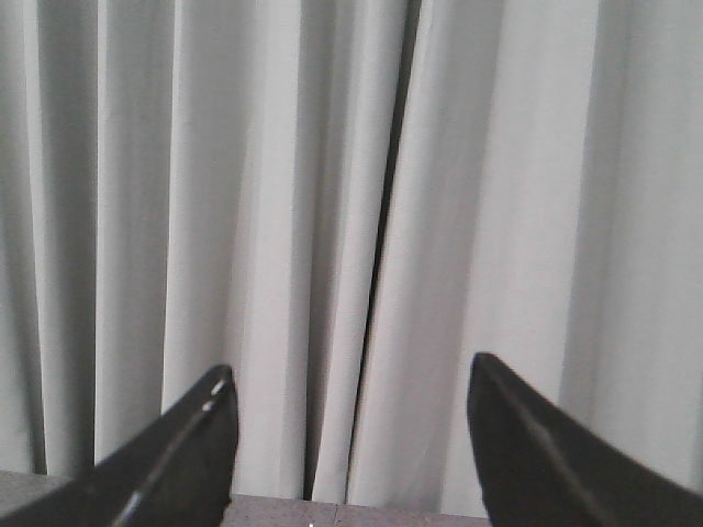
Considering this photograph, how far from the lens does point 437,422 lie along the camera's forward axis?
68.7cm

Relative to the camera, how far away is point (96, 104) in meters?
0.671

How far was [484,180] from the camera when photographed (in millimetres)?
636

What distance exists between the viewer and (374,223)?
62.6 centimetres

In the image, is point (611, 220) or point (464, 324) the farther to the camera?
point (464, 324)

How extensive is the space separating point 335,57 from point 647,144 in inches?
14.33

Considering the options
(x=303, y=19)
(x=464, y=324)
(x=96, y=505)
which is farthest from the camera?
(x=464, y=324)

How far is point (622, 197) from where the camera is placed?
0.619 meters

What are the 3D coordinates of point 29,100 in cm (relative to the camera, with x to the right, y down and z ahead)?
(-37.1, -17.5, 63.5)

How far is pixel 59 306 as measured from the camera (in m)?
0.684

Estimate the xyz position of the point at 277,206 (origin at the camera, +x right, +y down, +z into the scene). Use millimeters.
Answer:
(-82, -51, 626)

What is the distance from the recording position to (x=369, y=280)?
639mm

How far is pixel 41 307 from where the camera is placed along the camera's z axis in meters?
0.667

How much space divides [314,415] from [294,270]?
194mm

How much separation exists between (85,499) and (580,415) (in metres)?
0.699

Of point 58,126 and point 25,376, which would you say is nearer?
point 58,126

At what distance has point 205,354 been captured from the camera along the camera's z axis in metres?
0.687

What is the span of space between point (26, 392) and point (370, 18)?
629mm

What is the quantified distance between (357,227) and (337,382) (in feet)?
0.620

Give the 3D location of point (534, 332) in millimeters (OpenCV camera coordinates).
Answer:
(216, 94, 631)

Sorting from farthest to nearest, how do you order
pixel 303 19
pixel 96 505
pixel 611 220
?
pixel 611 220, pixel 303 19, pixel 96 505

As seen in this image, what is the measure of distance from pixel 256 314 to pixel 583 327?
0.387m

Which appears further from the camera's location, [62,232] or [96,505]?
[62,232]
